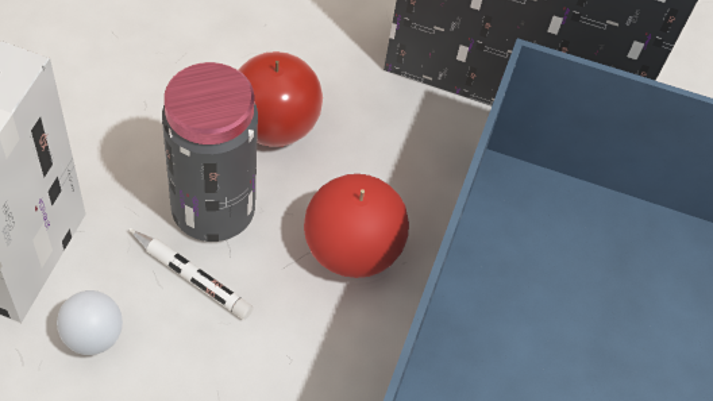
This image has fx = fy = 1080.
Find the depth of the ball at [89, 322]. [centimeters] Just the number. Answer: 67.2
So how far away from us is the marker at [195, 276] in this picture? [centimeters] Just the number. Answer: 73.1
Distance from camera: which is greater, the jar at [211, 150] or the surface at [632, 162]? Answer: surface at [632, 162]
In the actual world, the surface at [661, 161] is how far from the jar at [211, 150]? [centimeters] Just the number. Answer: 31.9
